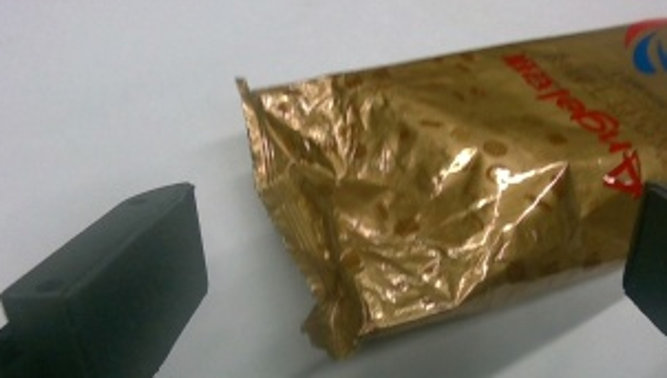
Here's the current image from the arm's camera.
> How far away does point (182,361) sit from the point where this was shot? Give it in cm. Just the number.
12.3
> Does the camera see point (626,370) from a shorter distance than point (193,54)? True or false?
true
> Along the viewing direction, how far away is point (126,82)? Give it in cm. Just the number.
19.3
> Determine whether point (524,352) is located at a distance greater than 8.7 cm from the camera. True or false?
true
> ok so point (221,85) and point (405,354), which one is further away from the camera in this shot
point (221,85)
